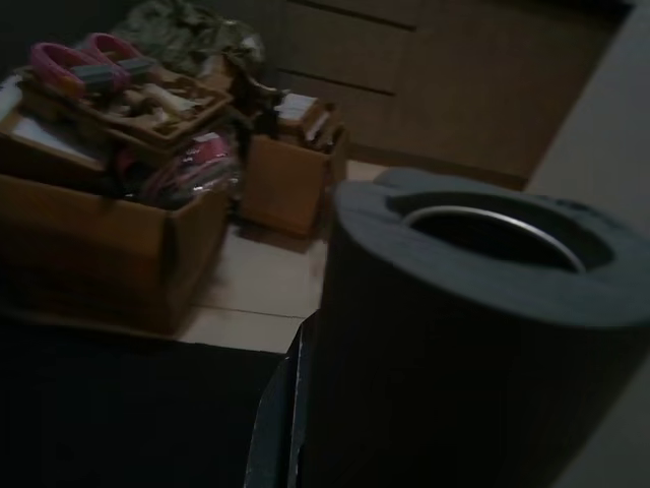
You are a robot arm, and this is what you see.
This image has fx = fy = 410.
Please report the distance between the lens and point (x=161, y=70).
90.2 cm

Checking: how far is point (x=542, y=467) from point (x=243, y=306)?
92.8 cm

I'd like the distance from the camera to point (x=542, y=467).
6.7 cm

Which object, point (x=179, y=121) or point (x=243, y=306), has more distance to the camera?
point (x=243, y=306)

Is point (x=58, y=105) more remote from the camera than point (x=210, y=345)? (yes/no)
no

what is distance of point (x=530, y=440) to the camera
6.3 cm

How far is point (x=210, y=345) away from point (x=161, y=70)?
60.7 cm

